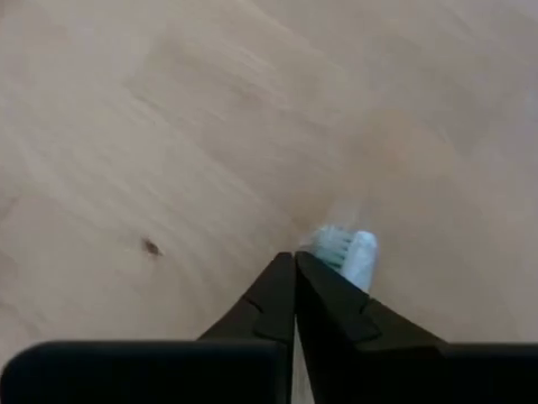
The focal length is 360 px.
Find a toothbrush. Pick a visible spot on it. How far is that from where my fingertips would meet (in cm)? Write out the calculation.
Where the fingertips would meet: pixel (292, 265), depth ~ 10.9 cm
Toothbrush: pixel (346, 248), depth ~ 9.6 cm
Ahead = object depth - fingertip depth = 9.6 - 10.9 = -1.3 cm
Right of the fingertips ~ 1.3 cm
Down from the fingertips ~ -0.7 cm
Straight-line distance = sqrt(ahead**2 + right**2 + down**2) = sqrt((-1.3)**2 + 1.3**2 + (-0.7)**2) = 2.0 cm
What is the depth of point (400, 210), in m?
0.097
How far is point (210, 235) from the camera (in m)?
0.100
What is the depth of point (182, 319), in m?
0.100
